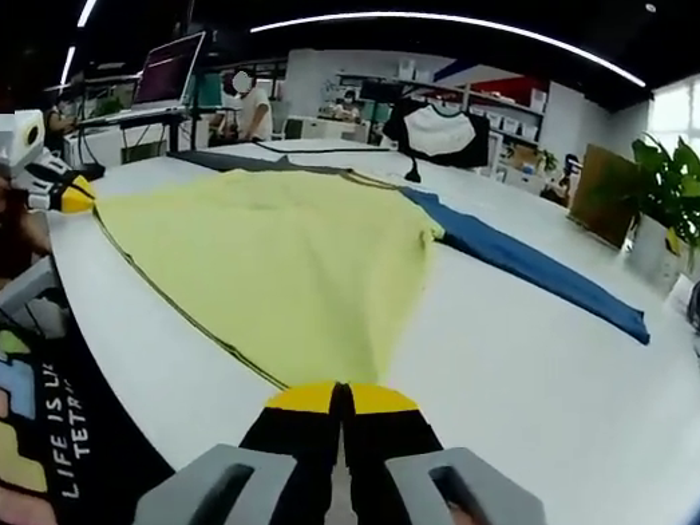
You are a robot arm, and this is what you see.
(1) distance from camera to point 309,366? Measure in centimeters. Leave out the unit.
Solution: 13.1
(2) Depth of point 194,194 from the viewer? Measure in centimeters. Leave out the unit.
Solution: 31.4
(3) What's the z-distance of point 354,72 from the camera? Measure in centimeters. Leave out the unit.
Solution: 501.8
(4) camera to point 169,437 distance pls
Measure in centimeters. Leave out the unit.
Solution: 8.3
(5) Which of point 482,299 or point 272,368 is the shorter distance from the camera?
Solution: point 272,368
(6) Tell me the distance between point 169,437 and point 482,299. Measure in centimeters. Leave out the unit.
Solution: 23.1
